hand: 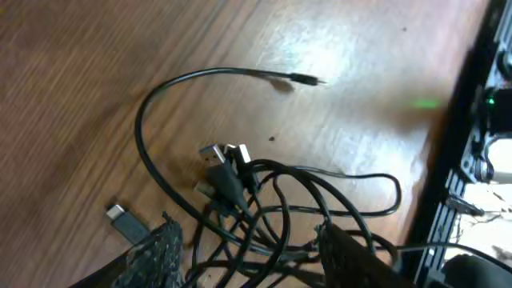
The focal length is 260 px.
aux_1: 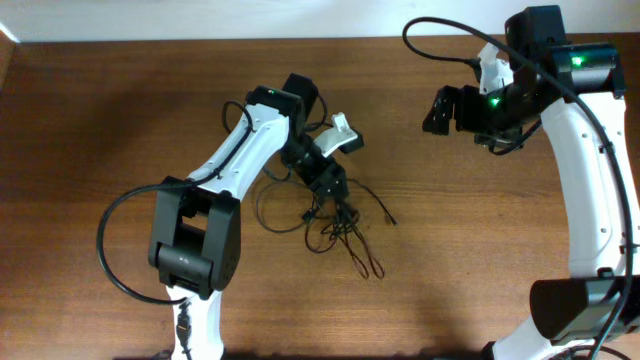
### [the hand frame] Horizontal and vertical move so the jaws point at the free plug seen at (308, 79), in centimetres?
right: 4.4 cm / up: 2.5 cm

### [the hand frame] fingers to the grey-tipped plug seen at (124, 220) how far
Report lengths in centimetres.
around 10.2 cm

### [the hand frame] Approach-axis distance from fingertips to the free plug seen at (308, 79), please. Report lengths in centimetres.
around 14.9 cm

